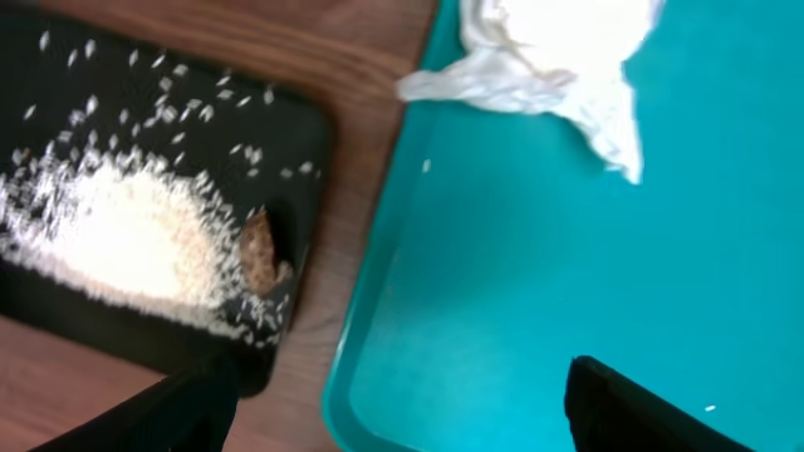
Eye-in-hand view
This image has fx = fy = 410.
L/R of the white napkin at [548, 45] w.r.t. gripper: Right.
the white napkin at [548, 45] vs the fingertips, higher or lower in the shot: Higher.
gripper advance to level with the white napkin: 12 centimetres.
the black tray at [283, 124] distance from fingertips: 18 centimetres.
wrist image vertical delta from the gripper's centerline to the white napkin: Up by 7 centimetres.
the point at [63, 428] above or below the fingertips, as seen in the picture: Below.
